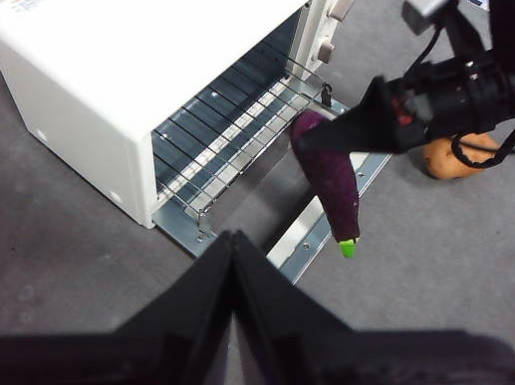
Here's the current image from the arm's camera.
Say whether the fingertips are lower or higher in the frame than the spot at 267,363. higher
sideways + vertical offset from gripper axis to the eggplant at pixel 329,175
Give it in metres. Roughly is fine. 0.08 m to the right and 0.08 m down
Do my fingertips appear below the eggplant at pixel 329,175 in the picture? yes
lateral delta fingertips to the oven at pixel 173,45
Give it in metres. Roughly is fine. 0.05 m to the left
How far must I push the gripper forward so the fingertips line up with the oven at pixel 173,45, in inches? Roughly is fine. approx. 12 in
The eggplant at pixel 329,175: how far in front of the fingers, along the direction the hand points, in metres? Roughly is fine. approx. 0.26 m
